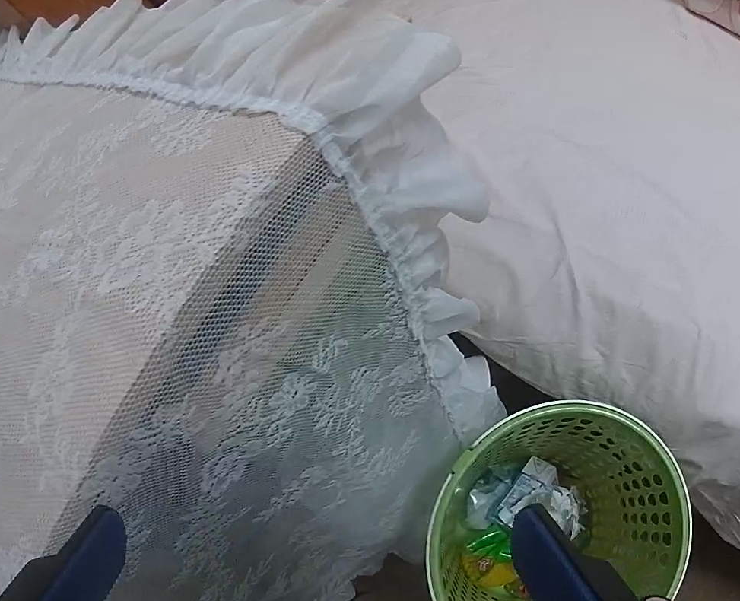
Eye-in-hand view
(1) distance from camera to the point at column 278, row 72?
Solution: around 21.1 cm
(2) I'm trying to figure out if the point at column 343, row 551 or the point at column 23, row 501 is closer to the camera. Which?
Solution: the point at column 23, row 501
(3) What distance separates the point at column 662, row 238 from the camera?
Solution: around 48.6 cm
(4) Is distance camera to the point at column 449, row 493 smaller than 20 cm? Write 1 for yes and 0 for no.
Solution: 0
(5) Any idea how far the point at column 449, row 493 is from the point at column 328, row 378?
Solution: around 19.6 cm
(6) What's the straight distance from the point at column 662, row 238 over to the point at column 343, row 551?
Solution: around 52.0 cm
